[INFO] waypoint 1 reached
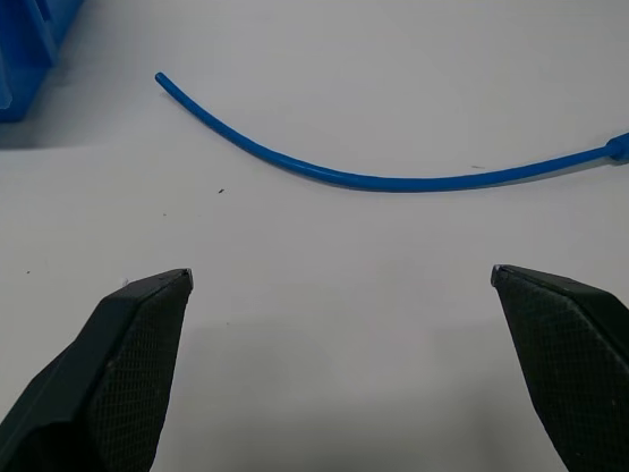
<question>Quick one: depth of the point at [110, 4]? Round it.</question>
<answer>Approximately 0.27m.</answer>
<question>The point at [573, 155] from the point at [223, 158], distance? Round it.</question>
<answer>Approximately 0.15m.</answer>
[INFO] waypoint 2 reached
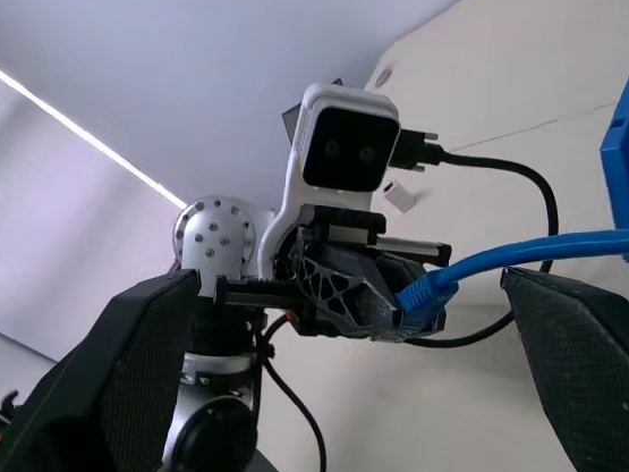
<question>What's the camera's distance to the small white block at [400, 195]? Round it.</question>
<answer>Approximately 0.51m.</answer>
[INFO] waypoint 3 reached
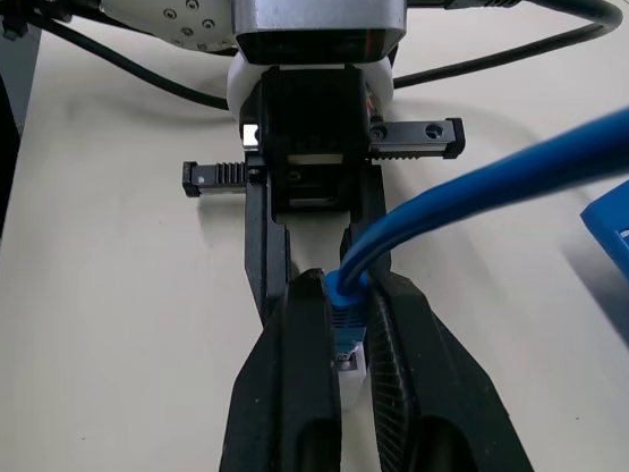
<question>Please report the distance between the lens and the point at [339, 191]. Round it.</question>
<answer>Approximately 0.17m.</answer>
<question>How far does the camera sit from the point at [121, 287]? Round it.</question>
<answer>Approximately 0.18m.</answer>
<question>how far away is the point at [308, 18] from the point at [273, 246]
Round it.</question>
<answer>Approximately 0.07m.</answer>
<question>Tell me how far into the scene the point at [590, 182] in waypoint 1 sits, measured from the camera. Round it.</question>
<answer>Approximately 0.19m.</answer>
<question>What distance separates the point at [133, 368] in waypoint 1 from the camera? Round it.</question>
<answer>Approximately 0.07m.</answer>
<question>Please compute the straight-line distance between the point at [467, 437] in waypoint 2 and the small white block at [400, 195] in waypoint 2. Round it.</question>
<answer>Approximately 0.28m.</answer>
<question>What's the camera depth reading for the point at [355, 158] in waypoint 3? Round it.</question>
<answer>Approximately 0.15m.</answer>
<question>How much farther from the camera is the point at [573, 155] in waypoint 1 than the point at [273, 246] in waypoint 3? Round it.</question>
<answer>0.05m.</answer>
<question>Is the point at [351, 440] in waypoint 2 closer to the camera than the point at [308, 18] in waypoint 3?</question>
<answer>No.</answer>
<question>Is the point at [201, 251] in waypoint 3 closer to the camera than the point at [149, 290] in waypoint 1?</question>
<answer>No.</answer>
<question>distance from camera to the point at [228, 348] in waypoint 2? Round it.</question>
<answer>Approximately 0.28m.</answer>
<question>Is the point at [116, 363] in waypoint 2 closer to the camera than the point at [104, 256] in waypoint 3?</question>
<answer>Yes.</answer>
